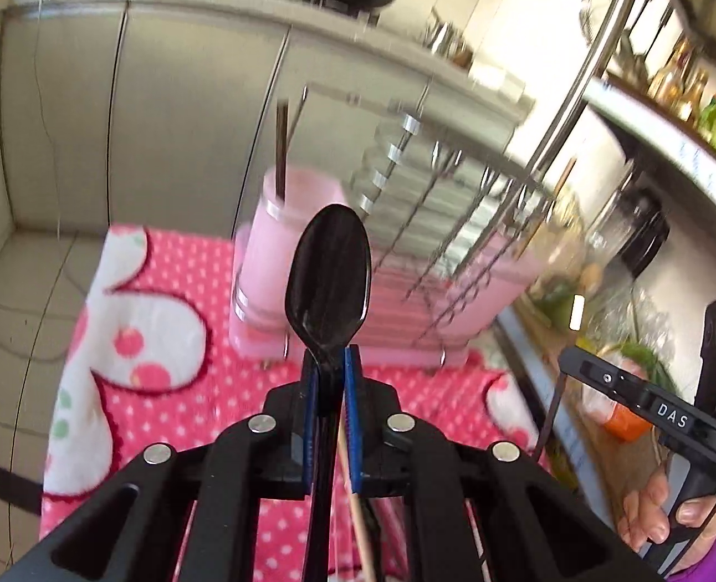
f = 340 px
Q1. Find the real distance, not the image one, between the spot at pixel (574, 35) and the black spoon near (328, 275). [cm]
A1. Approximately 118.1 centimeters

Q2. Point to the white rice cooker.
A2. I don't see any white rice cooker in this image.

